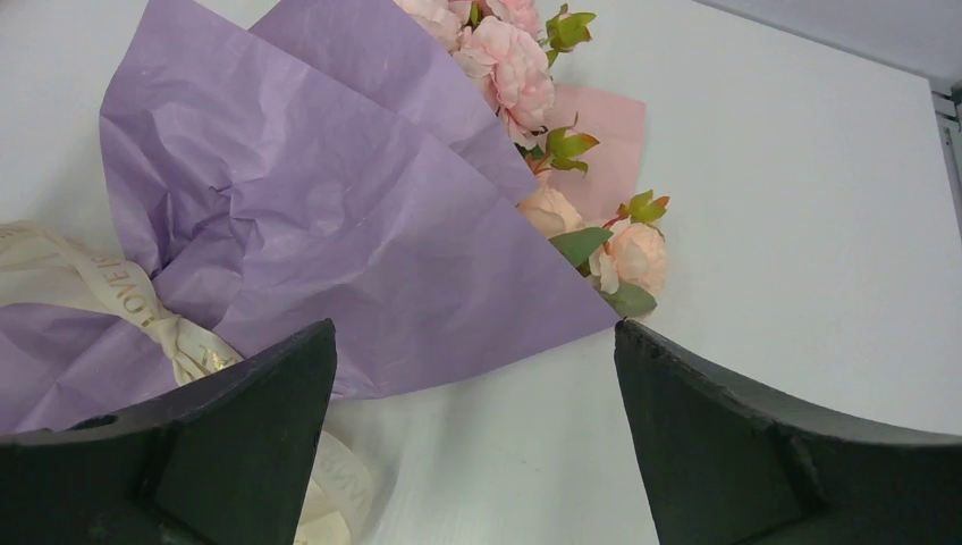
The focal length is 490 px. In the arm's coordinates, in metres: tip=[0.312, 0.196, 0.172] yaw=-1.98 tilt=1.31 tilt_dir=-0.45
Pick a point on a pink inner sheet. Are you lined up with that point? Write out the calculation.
Pink inner sheet: at (601, 125)
Going straight down, the gripper lands at: (433, 410)
Offset right in the picture ≈ 0.129 m
Offset up in the picture ≈ 0.229 m
Picture right, in the arm's axes = (cos(yaw), sin(yaw)) = (cos(-1.98), sin(-1.98)) = (-0.398, -0.917)
Picture up, in the arm's axes = (-sin(yaw), cos(yaw)) = (0.917, -0.398)
Move = offset right × picture right + offset up × picture up = 0.129 × (-0.398, -0.917) + 0.229 × (0.917, -0.398) = (0.159, -0.209) m
New position = tip + move = (0.312, 0.196) + (0.159, -0.209) = (0.471, -0.013) m
Length of the move = √(0.159² + (-0.209)²) = 0.263 m
Lined up (within 0.02 m)? 0.263 ≥ 0.02, so no
